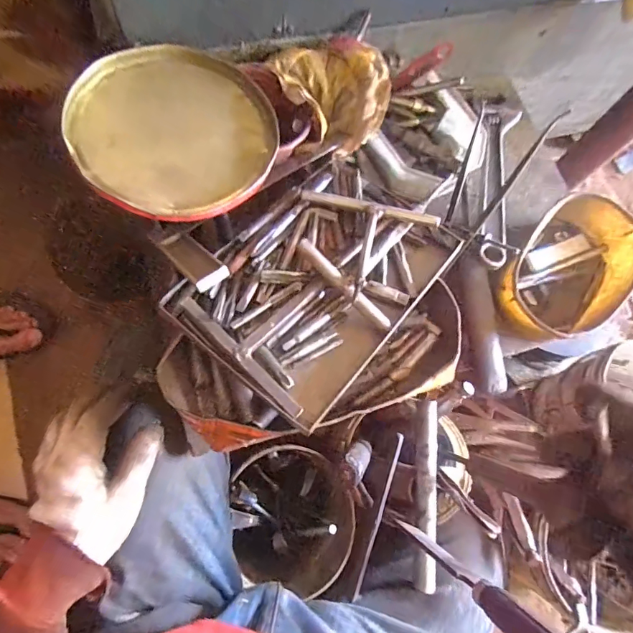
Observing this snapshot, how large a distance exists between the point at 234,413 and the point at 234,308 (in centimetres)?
9.0

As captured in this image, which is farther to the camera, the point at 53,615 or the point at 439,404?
the point at 439,404

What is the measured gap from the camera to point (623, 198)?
0.940m

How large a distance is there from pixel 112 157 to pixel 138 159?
0.070ft

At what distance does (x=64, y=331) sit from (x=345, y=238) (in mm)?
527

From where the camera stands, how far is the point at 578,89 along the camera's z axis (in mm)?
712

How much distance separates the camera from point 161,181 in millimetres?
387

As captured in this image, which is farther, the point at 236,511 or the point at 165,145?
the point at 236,511

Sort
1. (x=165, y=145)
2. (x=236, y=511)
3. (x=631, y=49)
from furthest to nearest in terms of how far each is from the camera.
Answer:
(x=631, y=49) → (x=236, y=511) → (x=165, y=145)

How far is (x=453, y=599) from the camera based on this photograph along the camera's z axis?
1.634 feet

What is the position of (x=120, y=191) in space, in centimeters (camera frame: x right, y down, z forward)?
(-17.1, -10.9, 36.7)

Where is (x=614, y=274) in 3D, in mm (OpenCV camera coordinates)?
(359, -51, 506)

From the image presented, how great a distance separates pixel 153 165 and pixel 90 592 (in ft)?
1.252

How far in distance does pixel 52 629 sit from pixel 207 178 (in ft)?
1.306

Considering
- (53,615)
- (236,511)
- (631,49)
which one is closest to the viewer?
(53,615)

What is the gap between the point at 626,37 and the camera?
620 millimetres

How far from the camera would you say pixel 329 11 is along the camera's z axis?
44.4 centimetres

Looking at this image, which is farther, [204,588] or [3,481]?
[3,481]

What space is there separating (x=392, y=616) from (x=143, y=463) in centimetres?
33.8

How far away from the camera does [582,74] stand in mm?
672

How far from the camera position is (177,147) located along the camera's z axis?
40.2 centimetres

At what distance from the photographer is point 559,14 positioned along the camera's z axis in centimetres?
53.7

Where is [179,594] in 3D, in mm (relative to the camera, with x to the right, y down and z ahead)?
(-129, 263, 397)
